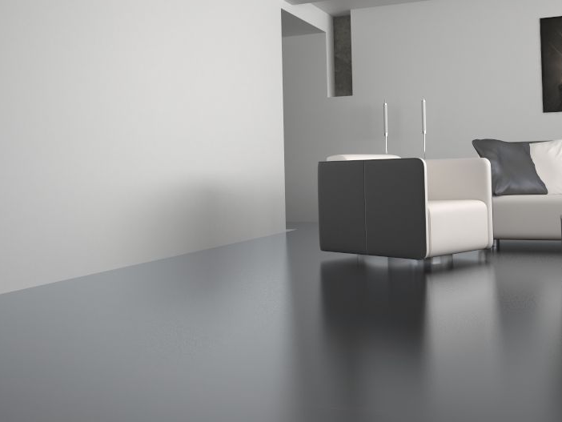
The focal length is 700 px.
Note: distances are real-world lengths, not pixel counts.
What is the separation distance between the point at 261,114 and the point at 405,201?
8.49 ft

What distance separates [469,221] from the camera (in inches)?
178

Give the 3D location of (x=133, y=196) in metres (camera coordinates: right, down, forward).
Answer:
(-0.98, -0.10, 4.67)

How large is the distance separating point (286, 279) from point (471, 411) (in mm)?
2206

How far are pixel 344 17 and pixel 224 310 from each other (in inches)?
243

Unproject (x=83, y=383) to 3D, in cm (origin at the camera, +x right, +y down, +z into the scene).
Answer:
(-56, 48, 203)

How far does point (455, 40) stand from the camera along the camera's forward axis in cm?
773

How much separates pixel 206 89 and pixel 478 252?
241cm

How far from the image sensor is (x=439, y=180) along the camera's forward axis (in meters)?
4.96

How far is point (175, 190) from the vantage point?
16.9 ft

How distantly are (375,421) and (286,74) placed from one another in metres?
7.17

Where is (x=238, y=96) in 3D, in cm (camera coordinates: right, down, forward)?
(-37, -100, 611)

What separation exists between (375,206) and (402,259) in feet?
1.21

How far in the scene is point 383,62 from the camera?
8045mm

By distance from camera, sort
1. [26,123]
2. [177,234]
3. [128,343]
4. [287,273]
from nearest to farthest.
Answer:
[128,343] → [26,123] → [287,273] → [177,234]

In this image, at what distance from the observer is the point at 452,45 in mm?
7739

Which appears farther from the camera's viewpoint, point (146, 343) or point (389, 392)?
point (146, 343)

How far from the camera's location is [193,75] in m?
5.38

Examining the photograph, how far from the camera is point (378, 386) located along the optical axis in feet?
6.41

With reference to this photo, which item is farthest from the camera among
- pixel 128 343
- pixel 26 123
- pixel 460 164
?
pixel 460 164

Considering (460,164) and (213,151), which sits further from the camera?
(213,151)

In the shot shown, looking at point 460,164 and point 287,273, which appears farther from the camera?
point 460,164

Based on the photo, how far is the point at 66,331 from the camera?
2.69 metres
